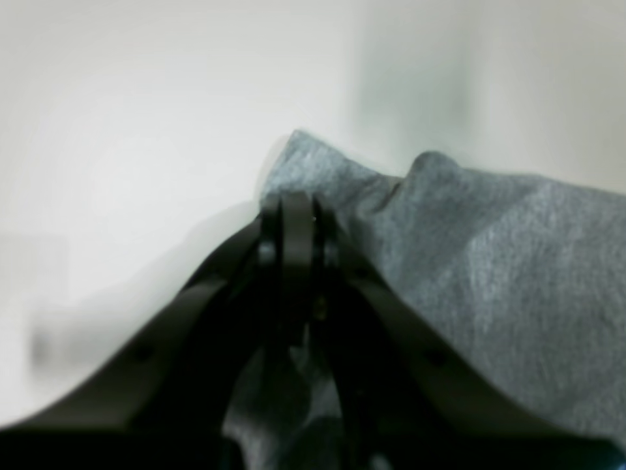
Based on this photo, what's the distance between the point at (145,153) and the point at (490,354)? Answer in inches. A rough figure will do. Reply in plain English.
They're about 6 in apart.
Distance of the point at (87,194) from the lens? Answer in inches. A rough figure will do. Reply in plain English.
Approximately 4 in.
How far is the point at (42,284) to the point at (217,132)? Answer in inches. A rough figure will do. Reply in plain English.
Around 3 in.
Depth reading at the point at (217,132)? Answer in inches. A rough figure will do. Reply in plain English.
5 in.
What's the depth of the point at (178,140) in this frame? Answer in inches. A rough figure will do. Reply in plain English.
Somewhere near 5 in.
